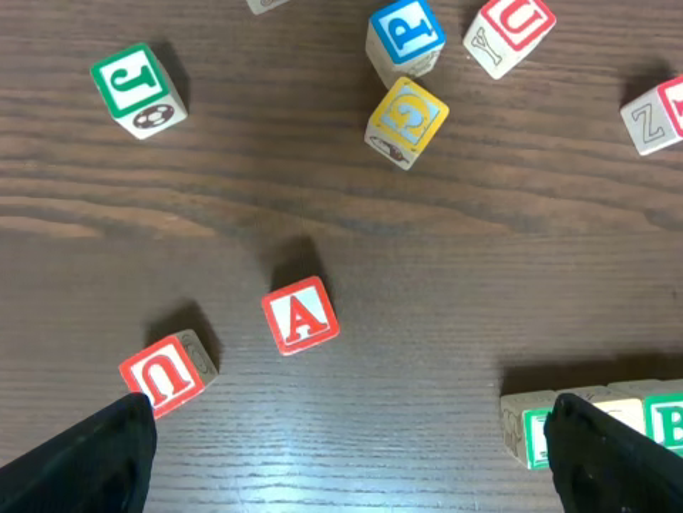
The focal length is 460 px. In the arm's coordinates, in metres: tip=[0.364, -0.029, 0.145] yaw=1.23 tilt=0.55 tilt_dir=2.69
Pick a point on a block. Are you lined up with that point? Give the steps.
Block: pixel (299, 314)
Where the gripper would land: (326, 347)
Offset right in the picture ≈ -0.013 m
Offset up in the picture ≈ 0.019 m
Picture right, in the arm's axes = (cos(yaw), sin(yaw)) = (cos(1.23), sin(1.23)) = (0.334, 0.942)
Picture up, in the arm's axes = (-sin(yaw), cos(yaw)) = (-0.942, 0.334)
Move = offset right × picture right + offset up × picture up = -0.013 × (0.334, 0.942) + 0.019 × (-0.942, 0.334) = (-0.022, -0.006) m
Target = tip + move = (0.364, -0.029) + (-0.022, -0.006) = (0.342, -0.035) m
Length of the move = √((-0.022)² + (-0.006)²) = 0.023 m
Lined up (within 0.02 m)? 0.023 ≥ 0.02, so no
